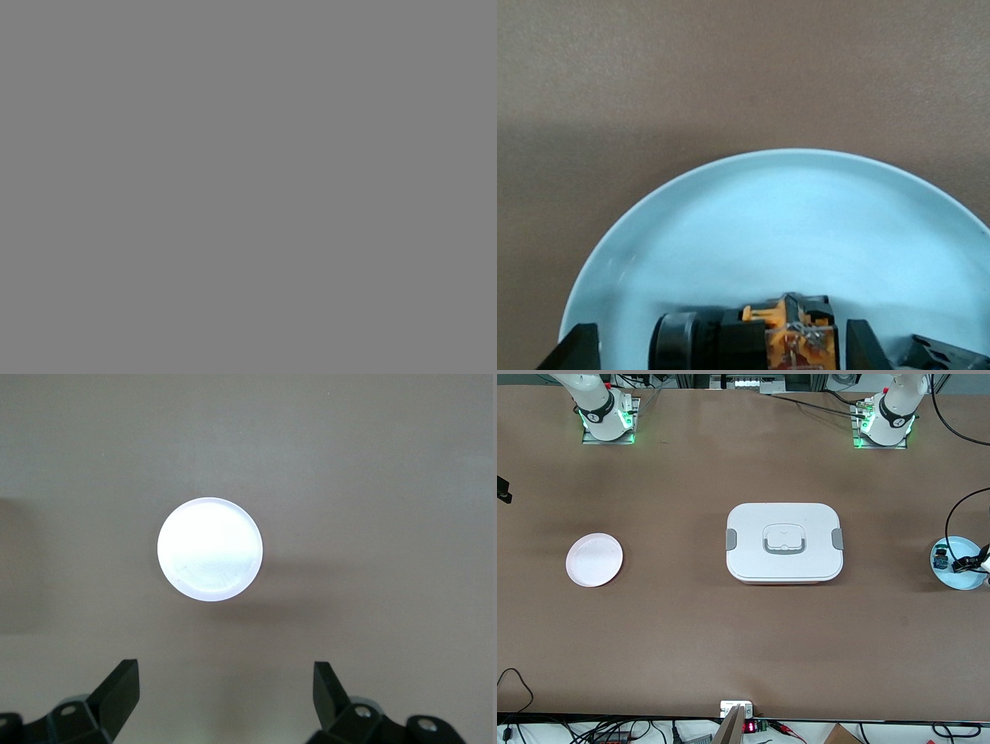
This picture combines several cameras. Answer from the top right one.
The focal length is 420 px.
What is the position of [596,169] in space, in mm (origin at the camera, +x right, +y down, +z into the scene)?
(-60, -6, 172)

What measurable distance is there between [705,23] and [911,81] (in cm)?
8.1

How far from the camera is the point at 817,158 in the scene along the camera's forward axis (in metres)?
0.146

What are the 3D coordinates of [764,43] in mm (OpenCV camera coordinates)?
(8, -54, 157)

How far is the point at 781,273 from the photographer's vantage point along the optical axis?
0.553ft

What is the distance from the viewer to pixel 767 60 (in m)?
0.158

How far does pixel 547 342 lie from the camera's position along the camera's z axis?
0.188 meters

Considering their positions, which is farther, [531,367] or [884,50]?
[531,367]

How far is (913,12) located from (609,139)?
0.127m

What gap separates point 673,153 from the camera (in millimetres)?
168

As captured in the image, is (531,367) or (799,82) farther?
(531,367)

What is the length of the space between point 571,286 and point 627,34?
0.108 meters

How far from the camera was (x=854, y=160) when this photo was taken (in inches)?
5.58

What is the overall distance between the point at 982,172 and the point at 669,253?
126 mm

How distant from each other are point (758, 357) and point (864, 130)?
0.091 meters

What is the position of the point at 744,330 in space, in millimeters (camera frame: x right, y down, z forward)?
(0, 52, 150)

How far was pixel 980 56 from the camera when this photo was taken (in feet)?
0.492

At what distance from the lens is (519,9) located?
6.48 inches

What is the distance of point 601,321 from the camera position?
0.567 ft

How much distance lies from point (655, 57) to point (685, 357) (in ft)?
0.365

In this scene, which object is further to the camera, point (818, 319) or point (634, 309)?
point (634, 309)
